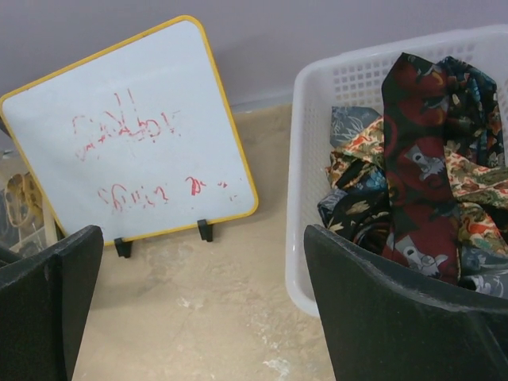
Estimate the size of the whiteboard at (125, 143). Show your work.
Actual size ≈ 27.5 cm
Opposite edges: (96, 54), (156, 234)
Size in the image = √((156 − 96)² + (234 − 54)²) = 190 px
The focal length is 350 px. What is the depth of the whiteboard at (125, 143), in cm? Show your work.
Distance = focal length × actual size ÷ size in the image = 350 × 27.5 ÷ 190 = 50.7 cm
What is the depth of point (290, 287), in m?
0.352
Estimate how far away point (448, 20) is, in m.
0.432
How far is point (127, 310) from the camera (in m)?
0.537
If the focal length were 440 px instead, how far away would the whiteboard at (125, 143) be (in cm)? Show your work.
Distance = focal length × actual size ÷ size in the image = 440 × 27.5 ÷ 190 = 63.7 cm
